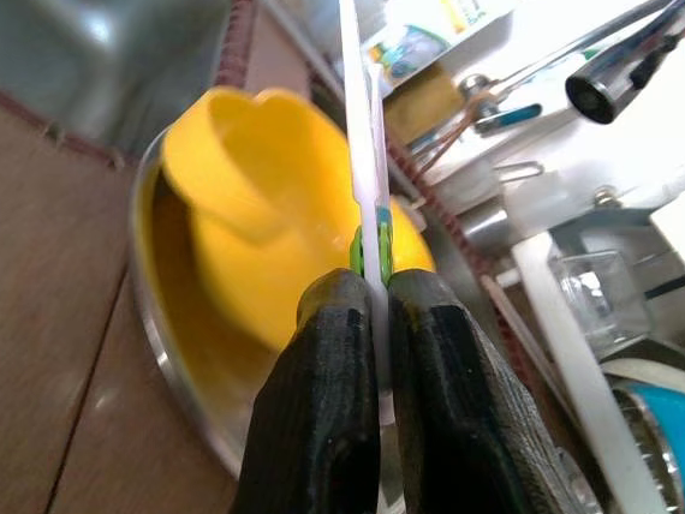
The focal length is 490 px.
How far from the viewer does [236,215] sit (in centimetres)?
13.0

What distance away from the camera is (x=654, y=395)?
1.609 ft

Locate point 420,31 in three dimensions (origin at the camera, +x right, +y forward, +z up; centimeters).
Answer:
(7.6, 46.8, 22.1)

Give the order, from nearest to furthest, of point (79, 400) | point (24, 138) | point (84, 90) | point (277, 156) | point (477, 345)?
point (477, 345)
point (79, 400)
point (24, 138)
point (277, 156)
point (84, 90)

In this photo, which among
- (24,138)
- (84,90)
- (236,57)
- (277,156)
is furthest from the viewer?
(84,90)

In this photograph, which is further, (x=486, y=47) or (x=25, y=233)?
(x=486, y=47)

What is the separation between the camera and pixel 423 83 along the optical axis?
55.4cm

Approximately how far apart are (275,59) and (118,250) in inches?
10.39

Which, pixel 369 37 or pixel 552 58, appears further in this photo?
pixel 552 58

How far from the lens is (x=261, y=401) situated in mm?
66

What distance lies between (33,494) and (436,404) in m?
0.10

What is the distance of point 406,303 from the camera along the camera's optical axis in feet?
0.27

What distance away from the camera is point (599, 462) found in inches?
20.07

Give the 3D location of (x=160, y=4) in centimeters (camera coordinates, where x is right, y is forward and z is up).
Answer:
(-15.2, 39.5, 21.1)

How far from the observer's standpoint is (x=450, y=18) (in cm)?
46.3

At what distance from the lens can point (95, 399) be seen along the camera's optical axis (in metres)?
0.13

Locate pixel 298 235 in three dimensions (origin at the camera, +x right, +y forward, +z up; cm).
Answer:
(-1.3, 14.1, 0.6)

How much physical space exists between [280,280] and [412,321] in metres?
0.08

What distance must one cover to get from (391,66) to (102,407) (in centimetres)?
44.8

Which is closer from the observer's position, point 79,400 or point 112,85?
point 79,400

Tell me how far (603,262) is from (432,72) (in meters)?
0.31

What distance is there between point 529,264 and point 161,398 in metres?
0.60

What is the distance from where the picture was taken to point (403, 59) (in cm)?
48.7
